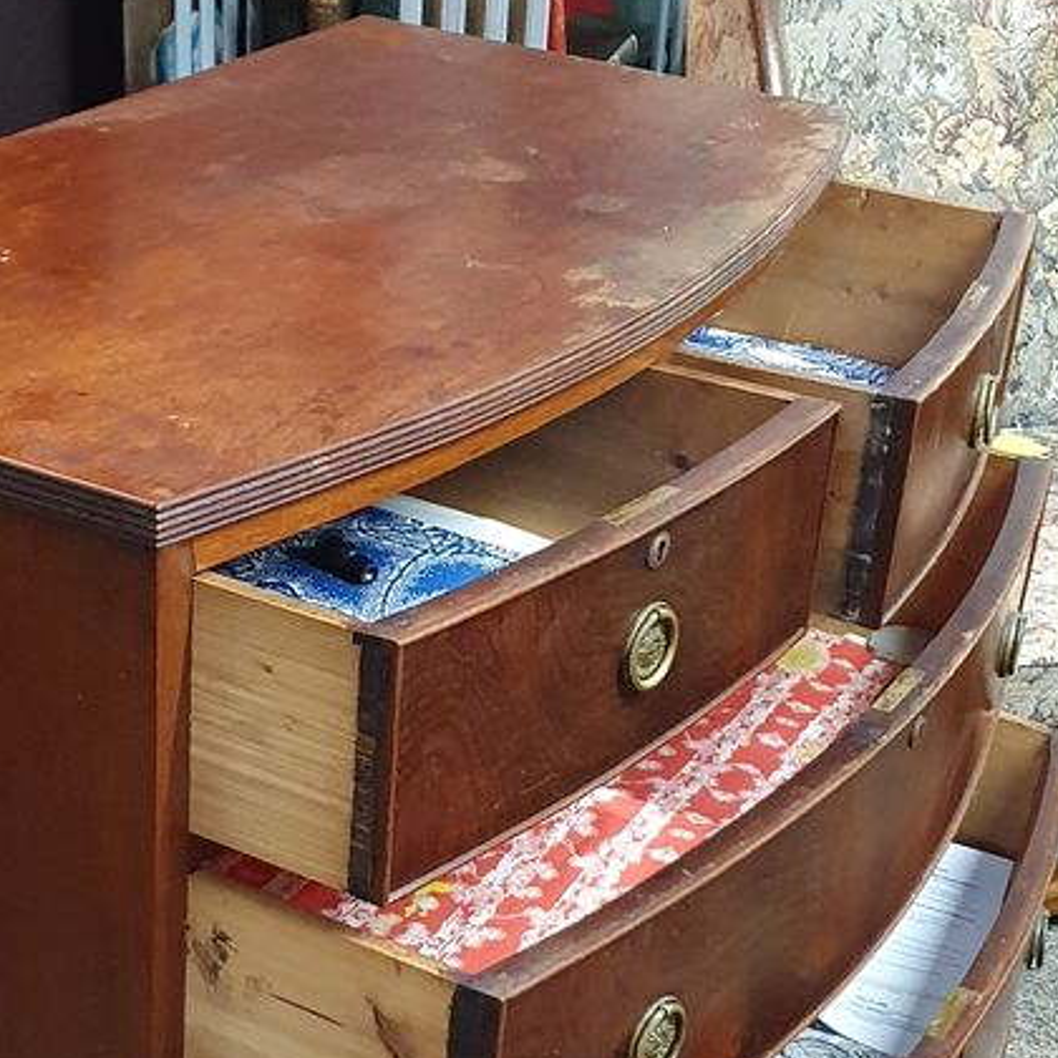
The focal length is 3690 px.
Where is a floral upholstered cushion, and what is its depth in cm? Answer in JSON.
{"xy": [978, 49], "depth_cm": 369.1}
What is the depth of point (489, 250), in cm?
244.7
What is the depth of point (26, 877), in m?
2.240
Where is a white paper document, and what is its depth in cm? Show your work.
Position in the image: (923, 955)
Edge pixels: (860, 1041), (996, 855)
Size in the image = √((996 - 860)² + (1041 - 855)²) = 230 px
Physical size ≈ 17.4 cm
Distance = focal length × physical size / size in the image = 3690 × 17.4 / 230 = 279.2 cm
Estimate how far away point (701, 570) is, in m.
2.322
